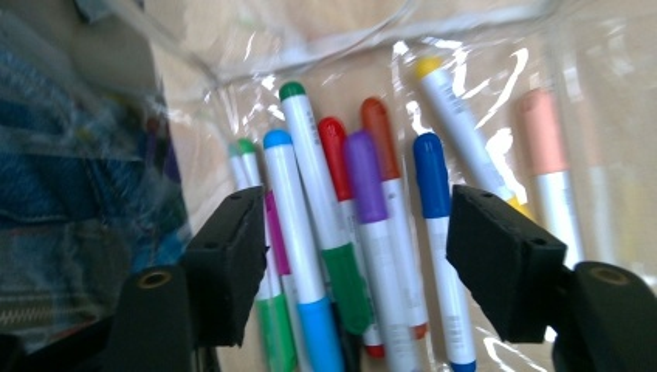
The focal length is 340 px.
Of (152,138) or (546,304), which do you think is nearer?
(546,304)

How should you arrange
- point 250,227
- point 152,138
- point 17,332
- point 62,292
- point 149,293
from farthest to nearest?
point 152,138
point 62,292
point 17,332
point 250,227
point 149,293

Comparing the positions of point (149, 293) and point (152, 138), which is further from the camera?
point (152, 138)

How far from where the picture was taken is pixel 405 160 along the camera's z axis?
0.20 metres

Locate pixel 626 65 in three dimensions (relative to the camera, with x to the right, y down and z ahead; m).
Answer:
(0.175, -0.070, 0.196)

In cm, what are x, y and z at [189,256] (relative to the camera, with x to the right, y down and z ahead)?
(-2.7, 1.4, 6.6)

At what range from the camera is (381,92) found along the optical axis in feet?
0.65

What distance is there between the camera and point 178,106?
20.0cm

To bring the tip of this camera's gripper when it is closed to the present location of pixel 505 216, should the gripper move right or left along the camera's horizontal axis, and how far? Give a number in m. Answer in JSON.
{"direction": "right", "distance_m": 0.034}

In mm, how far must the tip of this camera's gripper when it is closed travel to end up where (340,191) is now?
67

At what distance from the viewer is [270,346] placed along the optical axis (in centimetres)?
18.2

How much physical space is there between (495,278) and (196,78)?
19.0cm

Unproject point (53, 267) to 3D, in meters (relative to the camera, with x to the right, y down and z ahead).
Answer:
(-0.146, 0.043, 0.178)

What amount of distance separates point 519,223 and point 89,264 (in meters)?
0.23

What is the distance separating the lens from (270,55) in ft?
0.65

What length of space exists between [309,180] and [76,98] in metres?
0.20

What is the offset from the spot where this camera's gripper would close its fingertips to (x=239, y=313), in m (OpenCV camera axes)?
(-0.028, 0.021, -0.041)

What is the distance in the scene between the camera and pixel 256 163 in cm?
18.7

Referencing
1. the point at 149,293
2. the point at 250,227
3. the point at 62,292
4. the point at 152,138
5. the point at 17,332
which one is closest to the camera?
the point at 149,293

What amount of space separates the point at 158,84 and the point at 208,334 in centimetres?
18.0

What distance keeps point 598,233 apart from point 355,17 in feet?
0.63

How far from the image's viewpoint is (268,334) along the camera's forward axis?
0.600ft

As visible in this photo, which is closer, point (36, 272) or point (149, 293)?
point (149, 293)

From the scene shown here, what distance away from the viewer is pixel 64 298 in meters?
0.18

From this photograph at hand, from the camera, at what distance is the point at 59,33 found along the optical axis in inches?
10.11

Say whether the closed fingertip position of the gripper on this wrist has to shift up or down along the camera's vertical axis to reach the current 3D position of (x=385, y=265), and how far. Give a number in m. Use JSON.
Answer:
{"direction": "down", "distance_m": 0.036}

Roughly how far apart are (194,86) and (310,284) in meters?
0.13
